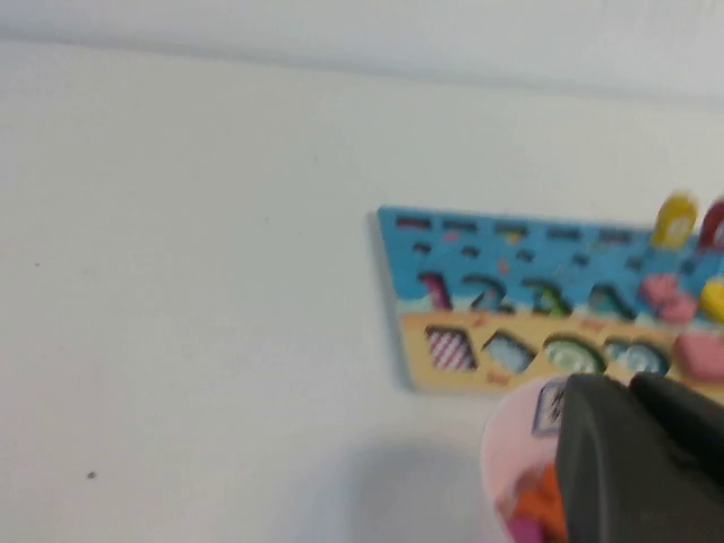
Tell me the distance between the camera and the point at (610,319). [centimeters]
About 40.2cm.
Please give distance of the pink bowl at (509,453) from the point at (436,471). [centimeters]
About 3.6cm.
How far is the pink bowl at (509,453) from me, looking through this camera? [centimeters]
About 27.2cm.
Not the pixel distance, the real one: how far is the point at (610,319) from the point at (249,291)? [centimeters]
About 20.8cm.
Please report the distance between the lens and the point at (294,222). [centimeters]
About 44.6cm.
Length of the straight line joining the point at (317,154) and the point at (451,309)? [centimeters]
About 21.1cm.
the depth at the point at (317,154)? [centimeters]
About 53.9cm.
